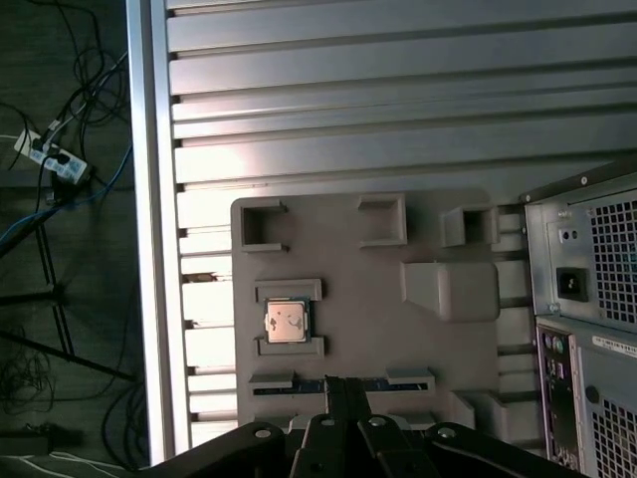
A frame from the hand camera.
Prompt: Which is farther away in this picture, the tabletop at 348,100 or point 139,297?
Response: I think point 139,297.

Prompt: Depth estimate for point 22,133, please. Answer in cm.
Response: 119.4 centimetres or so.

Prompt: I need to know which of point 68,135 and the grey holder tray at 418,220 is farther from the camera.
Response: Probably point 68,135.

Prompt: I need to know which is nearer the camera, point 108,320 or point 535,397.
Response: Point 535,397 is closer.

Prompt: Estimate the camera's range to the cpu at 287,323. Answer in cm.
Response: 31.7 centimetres from the camera.

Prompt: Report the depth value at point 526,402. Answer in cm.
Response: It's about 32.7 centimetres away.

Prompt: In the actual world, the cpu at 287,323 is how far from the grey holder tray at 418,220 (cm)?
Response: Approximately 13.8 centimetres.

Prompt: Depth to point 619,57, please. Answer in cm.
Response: Roughly 33.8 centimetres.

